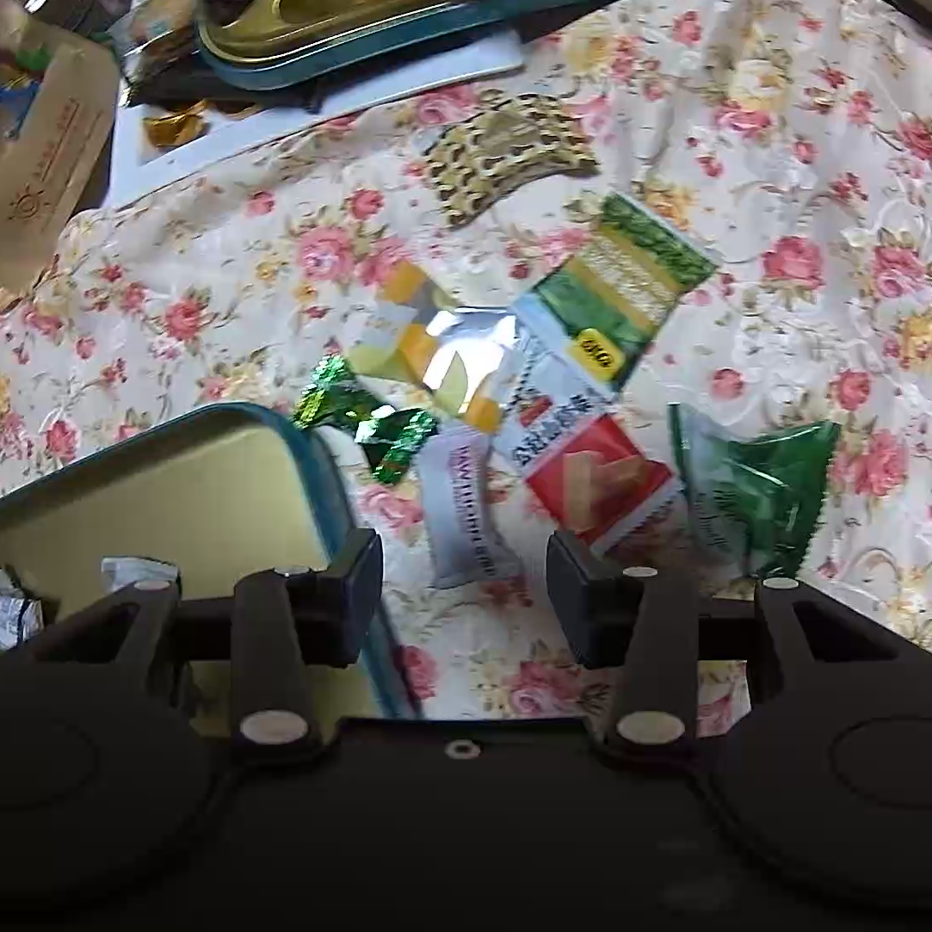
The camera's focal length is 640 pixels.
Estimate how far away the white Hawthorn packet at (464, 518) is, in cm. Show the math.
True size ~ 6.1 cm
Edges: (448, 426), (476, 580)
Size in pixels = sqrt((476 - 448)**2 + (580 - 426)**2) = 157 px
Depth = focal length * true size / size in pixels = 640 * 6.1 / 157 = 24.9 cm
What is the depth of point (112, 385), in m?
0.30
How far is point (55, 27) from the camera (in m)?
0.28
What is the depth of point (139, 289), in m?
0.30
